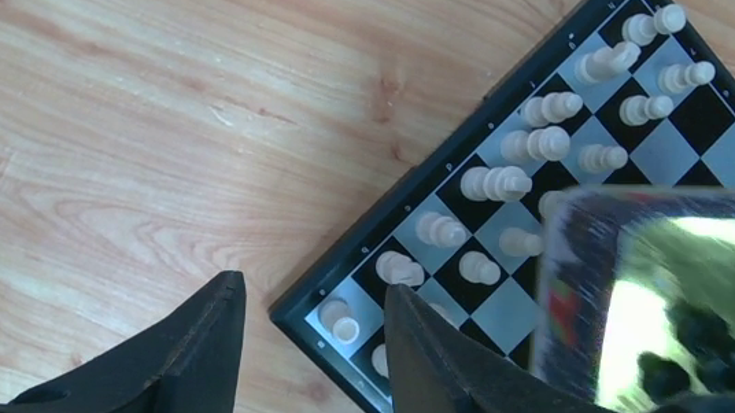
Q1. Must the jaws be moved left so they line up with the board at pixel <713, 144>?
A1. no

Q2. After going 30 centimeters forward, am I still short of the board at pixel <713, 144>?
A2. no

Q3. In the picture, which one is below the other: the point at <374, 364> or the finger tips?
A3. the point at <374, 364>

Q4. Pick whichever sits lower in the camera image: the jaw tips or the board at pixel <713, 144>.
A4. the jaw tips

